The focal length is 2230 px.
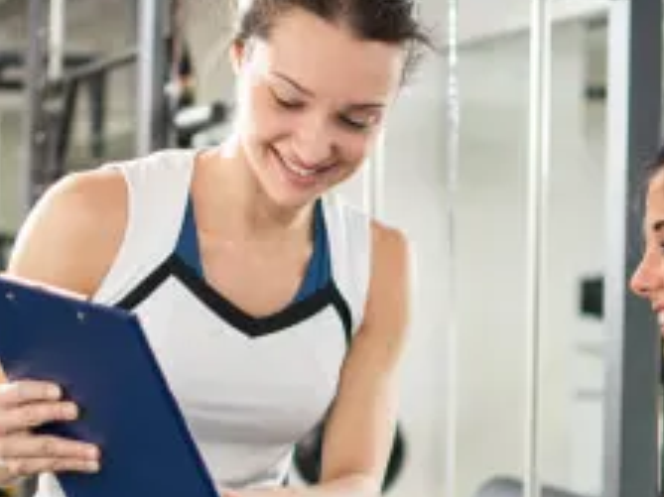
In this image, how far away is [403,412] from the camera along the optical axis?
6.65 m

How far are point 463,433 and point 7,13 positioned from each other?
3.78m

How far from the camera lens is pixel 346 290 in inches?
82.2

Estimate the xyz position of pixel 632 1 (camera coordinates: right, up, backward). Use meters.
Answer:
(0.45, 0.37, -3.29)

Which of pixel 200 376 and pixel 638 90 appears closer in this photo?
pixel 200 376

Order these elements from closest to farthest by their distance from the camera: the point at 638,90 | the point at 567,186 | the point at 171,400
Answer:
the point at 171,400 < the point at 638,90 < the point at 567,186

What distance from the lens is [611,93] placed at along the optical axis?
340cm

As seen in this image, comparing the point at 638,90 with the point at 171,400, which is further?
the point at 638,90

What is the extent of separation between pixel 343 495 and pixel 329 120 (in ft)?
1.26

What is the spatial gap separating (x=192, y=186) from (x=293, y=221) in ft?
0.33

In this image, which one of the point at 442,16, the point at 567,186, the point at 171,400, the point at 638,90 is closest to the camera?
the point at 171,400

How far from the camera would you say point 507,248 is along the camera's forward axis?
264 inches

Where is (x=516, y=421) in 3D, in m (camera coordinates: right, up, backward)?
(0.57, -0.53, -6.85)

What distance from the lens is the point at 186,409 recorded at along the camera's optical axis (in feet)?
6.58

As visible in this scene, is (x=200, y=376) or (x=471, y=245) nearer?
(x=200, y=376)

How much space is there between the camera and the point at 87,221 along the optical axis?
6.52 ft

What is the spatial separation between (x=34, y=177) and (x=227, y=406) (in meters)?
2.61

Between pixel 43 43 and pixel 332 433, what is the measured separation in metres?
1.84

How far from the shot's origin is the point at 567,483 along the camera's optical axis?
6.64 meters

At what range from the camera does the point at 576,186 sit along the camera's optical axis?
6601 millimetres

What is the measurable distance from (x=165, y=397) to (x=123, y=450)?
0.10m

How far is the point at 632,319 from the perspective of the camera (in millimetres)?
3429

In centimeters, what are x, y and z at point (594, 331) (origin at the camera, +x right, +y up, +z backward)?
(80, -25, -674)
